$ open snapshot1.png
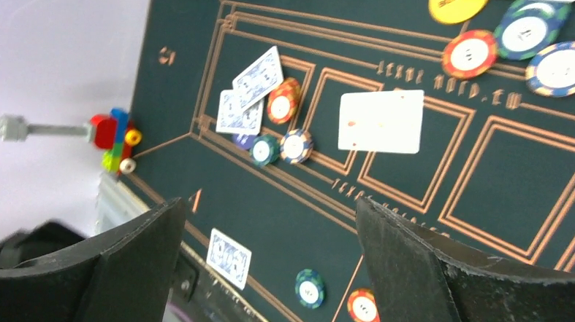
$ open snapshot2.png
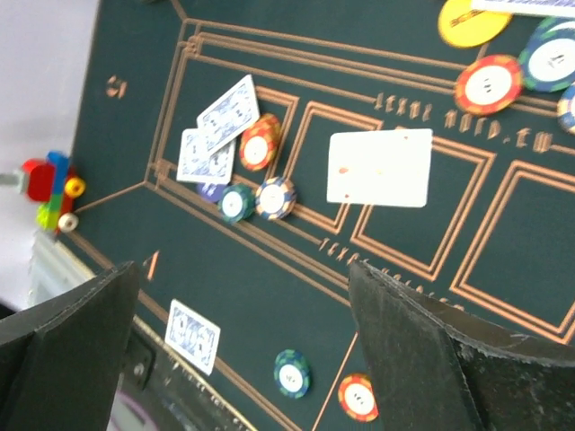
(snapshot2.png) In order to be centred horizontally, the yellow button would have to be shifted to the left.
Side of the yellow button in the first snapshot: right.
